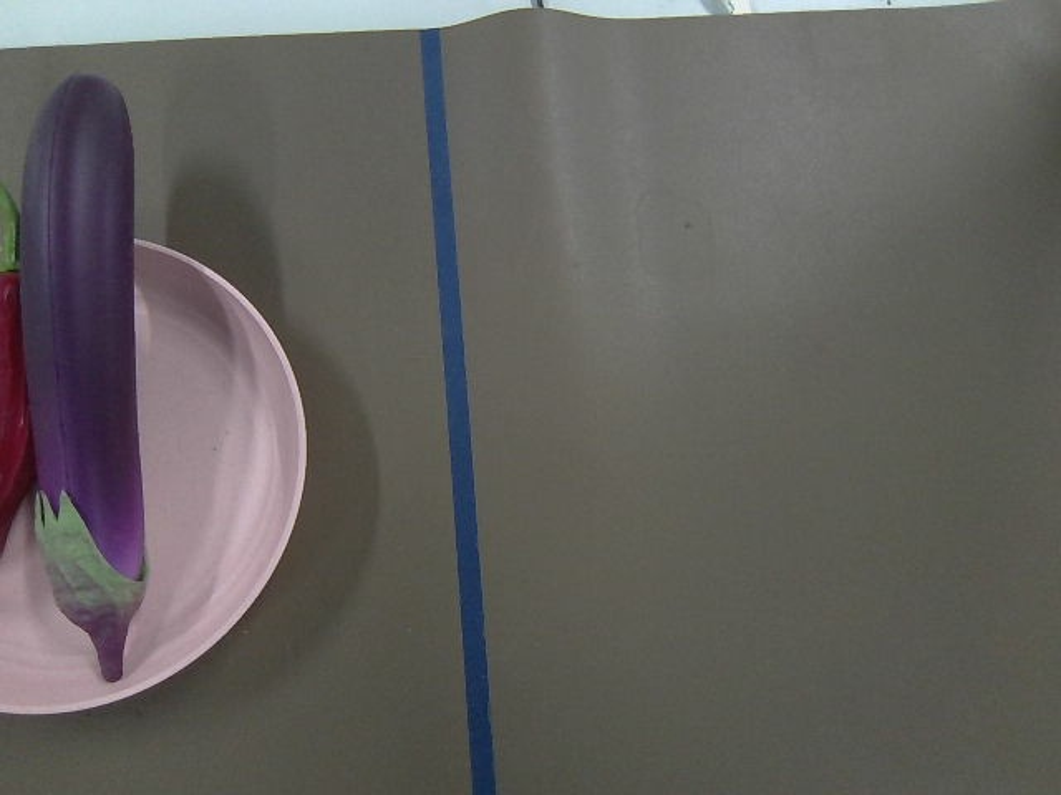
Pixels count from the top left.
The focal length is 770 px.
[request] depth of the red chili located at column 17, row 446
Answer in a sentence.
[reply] Along the camera's viewing axis, the red chili located at column 17, row 446 is 31.3 cm out.
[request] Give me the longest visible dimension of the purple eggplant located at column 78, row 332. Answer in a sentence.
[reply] Based on the photo, the length of the purple eggplant located at column 78, row 332 is estimated at 23.3 cm.
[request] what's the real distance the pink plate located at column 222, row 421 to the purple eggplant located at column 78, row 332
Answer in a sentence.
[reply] The 3D distance between the pink plate located at column 222, row 421 and the purple eggplant located at column 78, row 332 comes to 7.3 cm.
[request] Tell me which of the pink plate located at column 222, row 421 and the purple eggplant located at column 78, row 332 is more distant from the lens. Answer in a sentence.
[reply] Depth comparison of the pink plate located at column 222, row 421 and the purple eggplant located at column 78, row 332: the farther is the pink plate.
